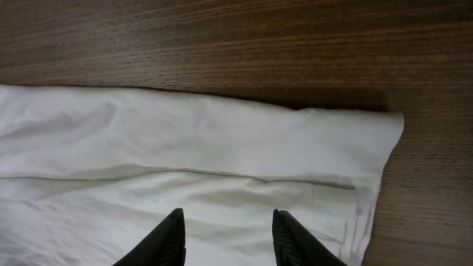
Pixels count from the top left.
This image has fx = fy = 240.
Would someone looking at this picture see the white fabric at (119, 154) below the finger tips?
no
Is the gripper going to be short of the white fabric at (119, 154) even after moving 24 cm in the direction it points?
no
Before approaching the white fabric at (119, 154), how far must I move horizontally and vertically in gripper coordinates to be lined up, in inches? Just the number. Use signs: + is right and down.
-4.2, 1.5
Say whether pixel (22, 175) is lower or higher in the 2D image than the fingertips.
higher
